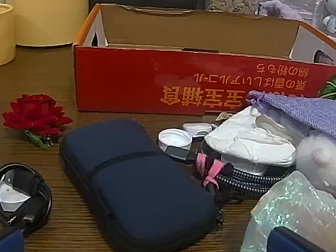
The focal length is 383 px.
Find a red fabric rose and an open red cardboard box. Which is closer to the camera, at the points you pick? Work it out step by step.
Red fabric rose: at (34, 114), depth ≈ 33.2 cm
Open red cardboard box: at (200, 80), depth ≈ 38.3 cm
Depths: 33.2 < 38.3
Answer: red fabric rose
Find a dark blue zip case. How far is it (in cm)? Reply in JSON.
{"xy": [138, 187], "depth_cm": 24.8}
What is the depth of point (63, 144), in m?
0.31
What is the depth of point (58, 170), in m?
0.31
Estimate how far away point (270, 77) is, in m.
0.38
